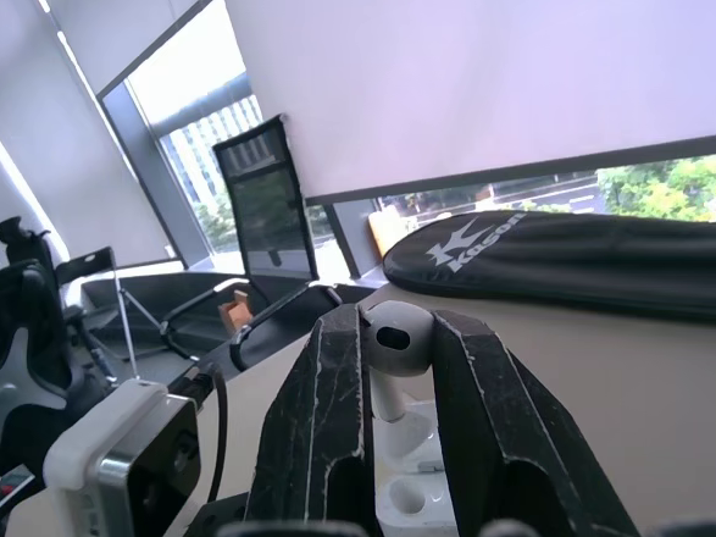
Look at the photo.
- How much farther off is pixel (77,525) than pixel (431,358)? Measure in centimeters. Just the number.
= 5.7
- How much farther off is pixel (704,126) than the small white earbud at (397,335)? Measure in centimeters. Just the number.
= 55.1
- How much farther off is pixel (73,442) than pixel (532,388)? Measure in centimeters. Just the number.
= 8.4
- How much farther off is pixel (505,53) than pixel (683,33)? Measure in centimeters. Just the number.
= 20.2
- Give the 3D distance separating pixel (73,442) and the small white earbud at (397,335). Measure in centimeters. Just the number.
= 12.1
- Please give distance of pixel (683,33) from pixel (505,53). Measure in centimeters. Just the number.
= 27.3
